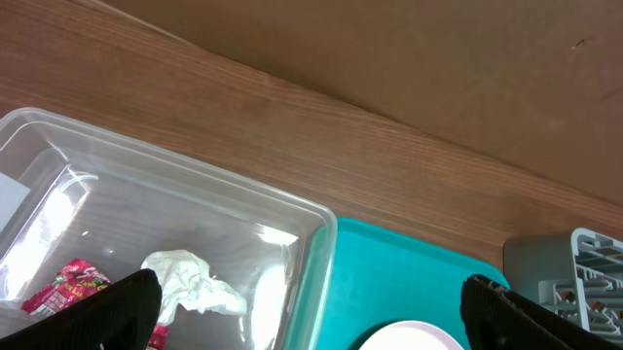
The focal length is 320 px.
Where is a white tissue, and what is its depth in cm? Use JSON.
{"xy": [191, 290], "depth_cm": 31.3}
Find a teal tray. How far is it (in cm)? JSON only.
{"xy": [399, 276], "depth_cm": 42.7}
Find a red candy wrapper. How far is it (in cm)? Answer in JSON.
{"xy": [81, 281], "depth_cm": 30.5}
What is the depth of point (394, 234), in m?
0.434
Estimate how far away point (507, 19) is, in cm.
33.2
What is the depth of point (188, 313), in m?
0.340
